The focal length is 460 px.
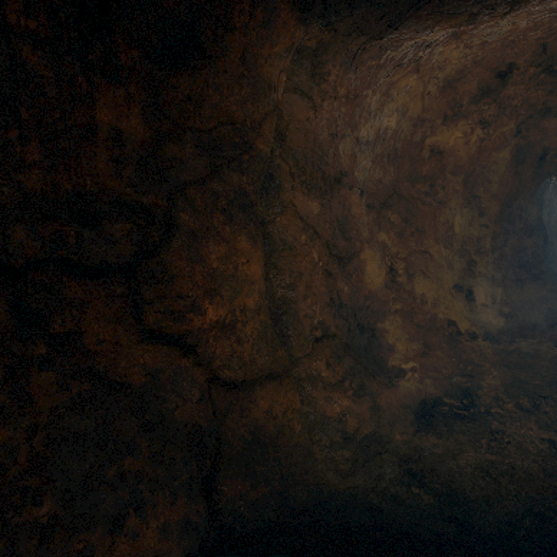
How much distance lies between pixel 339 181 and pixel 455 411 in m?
3.65

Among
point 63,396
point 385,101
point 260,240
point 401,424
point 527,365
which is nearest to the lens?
point 63,396

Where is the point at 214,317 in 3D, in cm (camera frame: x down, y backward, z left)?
(34, -405, 57)

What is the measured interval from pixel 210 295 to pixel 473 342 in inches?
203

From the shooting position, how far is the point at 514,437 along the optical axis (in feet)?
19.2

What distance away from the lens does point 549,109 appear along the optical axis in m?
8.23

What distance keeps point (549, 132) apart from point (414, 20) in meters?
5.87

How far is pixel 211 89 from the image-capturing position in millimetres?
3842

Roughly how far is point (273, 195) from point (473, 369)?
4.35 m

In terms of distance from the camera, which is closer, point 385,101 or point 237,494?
point 237,494

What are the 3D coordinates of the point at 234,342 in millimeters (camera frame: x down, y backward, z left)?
(592, -4333, 421)

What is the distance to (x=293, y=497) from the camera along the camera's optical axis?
407 cm

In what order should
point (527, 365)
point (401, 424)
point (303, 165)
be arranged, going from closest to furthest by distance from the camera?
point (303, 165), point (401, 424), point (527, 365)

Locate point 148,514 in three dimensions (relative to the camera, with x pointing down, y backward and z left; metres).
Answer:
(1.76, -3.49, 0.98)

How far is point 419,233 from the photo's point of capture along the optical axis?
7.49 metres

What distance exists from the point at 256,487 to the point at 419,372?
4004mm

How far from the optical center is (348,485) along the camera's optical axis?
4776 millimetres

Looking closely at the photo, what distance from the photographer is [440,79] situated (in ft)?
21.4

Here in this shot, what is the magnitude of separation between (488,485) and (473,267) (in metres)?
6.65

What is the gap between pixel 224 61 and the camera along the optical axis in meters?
3.79

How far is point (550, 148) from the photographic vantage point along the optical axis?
30.3 feet

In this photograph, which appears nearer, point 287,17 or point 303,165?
point 287,17

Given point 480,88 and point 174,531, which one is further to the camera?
point 480,88
